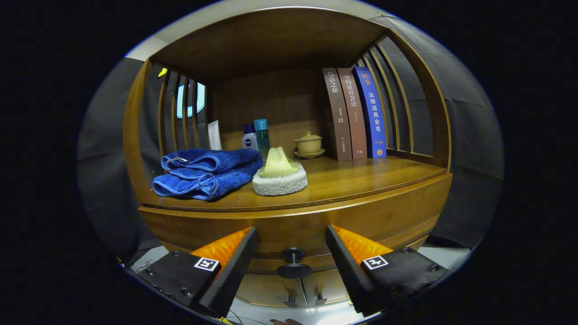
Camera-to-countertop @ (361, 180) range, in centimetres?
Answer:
18.3 cm
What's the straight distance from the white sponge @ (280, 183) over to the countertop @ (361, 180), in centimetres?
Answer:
10.8 cm
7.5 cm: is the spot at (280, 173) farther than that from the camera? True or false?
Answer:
true
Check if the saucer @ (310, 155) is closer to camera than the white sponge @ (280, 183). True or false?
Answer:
false
